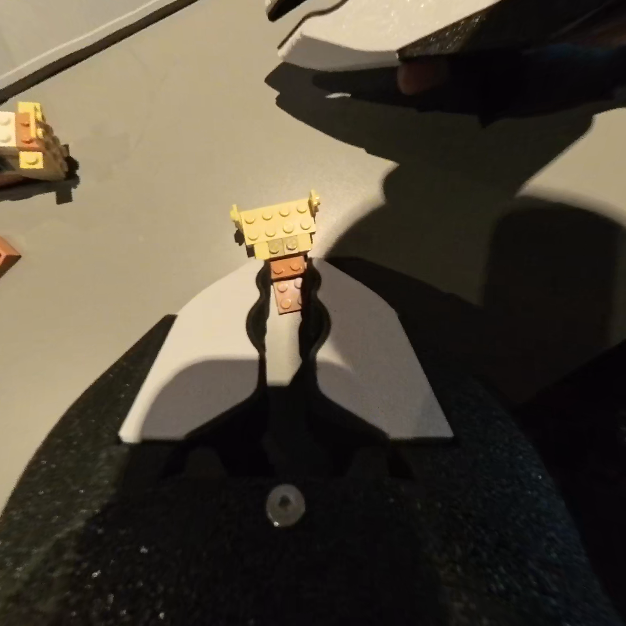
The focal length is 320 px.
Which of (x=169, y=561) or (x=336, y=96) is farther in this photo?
(x=336, y=96)

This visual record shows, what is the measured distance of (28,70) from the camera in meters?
0.146

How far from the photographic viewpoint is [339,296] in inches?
4.07

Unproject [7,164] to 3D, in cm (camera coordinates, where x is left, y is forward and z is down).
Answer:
(13.8, 12.9, -6.7)

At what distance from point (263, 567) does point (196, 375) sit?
0.041 m

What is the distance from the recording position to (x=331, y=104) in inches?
6.28

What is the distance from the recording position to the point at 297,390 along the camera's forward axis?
0.488 feet

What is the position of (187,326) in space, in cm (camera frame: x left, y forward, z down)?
(3.6, 8.8, 0.3)

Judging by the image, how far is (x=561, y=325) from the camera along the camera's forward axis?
15.7 cm

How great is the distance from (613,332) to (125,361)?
0.658 feet

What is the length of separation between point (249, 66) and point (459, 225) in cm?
13.8

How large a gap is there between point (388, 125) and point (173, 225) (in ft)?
0.399

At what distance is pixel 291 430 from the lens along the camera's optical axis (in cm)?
14.7

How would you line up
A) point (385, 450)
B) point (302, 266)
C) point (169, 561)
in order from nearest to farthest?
point (169, 561) < point (385, 450) < point (302, 266)

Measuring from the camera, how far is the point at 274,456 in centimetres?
14.6

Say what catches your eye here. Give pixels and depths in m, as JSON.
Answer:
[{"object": "brown plate", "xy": [288, 293], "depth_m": 0.148}, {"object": "grey table", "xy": [156, 155], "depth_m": 0.153}]

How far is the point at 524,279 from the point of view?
0.158 m

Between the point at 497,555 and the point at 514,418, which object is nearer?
the point at 497,555
